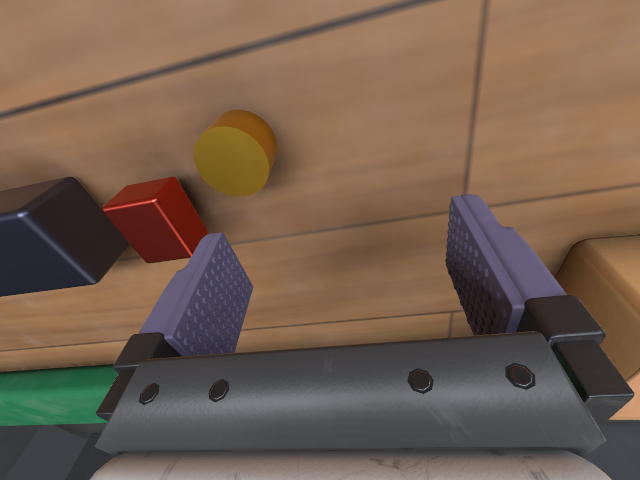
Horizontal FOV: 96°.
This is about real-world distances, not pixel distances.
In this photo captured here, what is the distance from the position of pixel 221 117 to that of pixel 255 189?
0.046 meters

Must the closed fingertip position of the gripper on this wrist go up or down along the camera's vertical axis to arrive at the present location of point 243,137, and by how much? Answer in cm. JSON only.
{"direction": "up", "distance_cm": 6.0}

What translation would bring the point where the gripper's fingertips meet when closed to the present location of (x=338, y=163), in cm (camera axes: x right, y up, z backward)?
(0.5, 5.6, -6.7)

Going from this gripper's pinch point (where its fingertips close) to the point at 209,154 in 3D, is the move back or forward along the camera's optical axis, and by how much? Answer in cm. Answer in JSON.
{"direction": "forward", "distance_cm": 3.5}

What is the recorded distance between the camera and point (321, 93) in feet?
0.557

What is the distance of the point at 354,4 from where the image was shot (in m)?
0.143

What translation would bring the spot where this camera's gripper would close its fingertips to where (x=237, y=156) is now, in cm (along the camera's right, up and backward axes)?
(-5.5, 5.2, -3.5)

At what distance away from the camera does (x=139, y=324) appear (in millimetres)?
341

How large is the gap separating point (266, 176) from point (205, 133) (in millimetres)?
40

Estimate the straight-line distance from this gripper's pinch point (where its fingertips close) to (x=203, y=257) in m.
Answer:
0.057

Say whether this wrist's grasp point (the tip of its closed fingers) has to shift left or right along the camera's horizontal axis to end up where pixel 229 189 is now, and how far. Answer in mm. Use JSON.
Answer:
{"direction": "left", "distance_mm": 64}

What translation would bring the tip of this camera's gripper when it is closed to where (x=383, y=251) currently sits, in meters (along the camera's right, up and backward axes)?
(0.047, -0.006, -0.117)

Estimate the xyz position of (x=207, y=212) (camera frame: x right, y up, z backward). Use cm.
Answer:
(-9.0, 2.2, -23.0)

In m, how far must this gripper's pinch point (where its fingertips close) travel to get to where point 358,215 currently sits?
0.099

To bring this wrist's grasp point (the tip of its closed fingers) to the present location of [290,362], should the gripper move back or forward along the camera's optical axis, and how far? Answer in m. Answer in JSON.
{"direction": "back", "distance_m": 0.066}

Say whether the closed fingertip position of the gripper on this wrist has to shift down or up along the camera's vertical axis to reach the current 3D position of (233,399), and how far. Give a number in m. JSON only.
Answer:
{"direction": "down", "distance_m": 0.030}

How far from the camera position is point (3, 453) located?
247.6cm

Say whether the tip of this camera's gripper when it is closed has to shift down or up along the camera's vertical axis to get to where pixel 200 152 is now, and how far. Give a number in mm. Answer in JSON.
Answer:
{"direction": "up", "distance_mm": 54}

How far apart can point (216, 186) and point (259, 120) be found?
0.159ft
